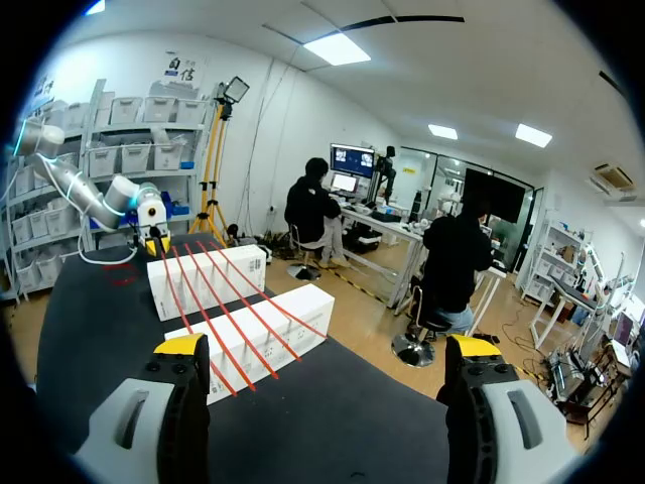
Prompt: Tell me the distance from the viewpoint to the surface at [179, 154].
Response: It's roughly 1.35 m from the lens.

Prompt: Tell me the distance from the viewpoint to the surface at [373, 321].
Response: It's roughly 1.73 m from the lens.

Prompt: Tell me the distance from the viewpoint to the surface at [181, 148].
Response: It's roughly 1.33 m from the lens.

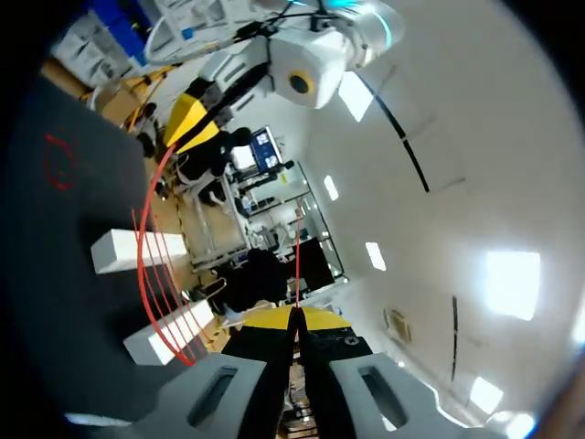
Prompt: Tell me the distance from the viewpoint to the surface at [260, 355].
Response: It's roughly 0.05 m from the lens.

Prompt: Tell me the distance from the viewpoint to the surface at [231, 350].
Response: It's roughly 0.05 m from the lens.

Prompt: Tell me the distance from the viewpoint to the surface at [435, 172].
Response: It's roughly 1.44 m from the lens.

